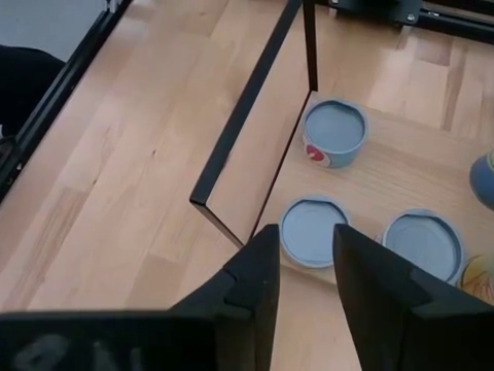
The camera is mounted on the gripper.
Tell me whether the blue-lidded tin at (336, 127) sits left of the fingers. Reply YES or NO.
NO
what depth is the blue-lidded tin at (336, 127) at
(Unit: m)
0.332 metres
